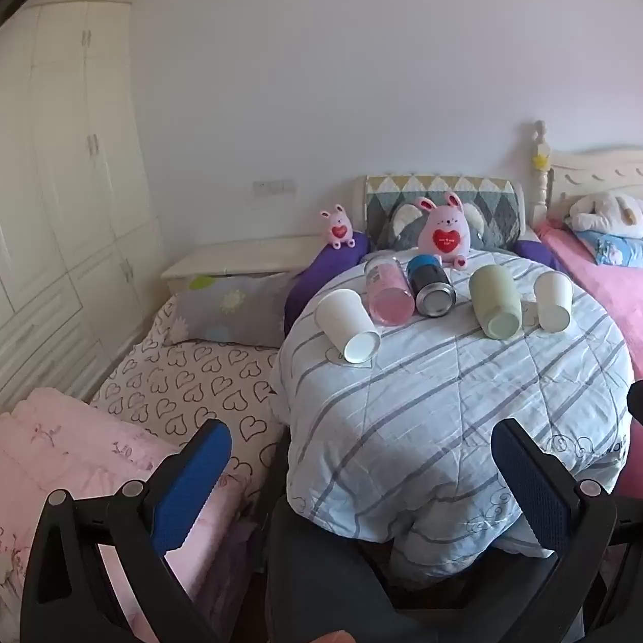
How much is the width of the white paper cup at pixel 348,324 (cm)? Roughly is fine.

Approximately 6 centimeters.

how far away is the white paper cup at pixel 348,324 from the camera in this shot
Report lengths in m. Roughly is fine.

Roughly 0.39 meters.

